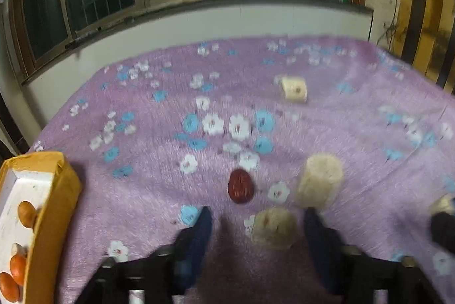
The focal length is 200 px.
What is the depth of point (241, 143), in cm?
19.2
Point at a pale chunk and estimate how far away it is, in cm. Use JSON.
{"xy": [275, 228], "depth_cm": 11.2}
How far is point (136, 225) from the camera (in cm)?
13.5
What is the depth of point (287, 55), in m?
0.35
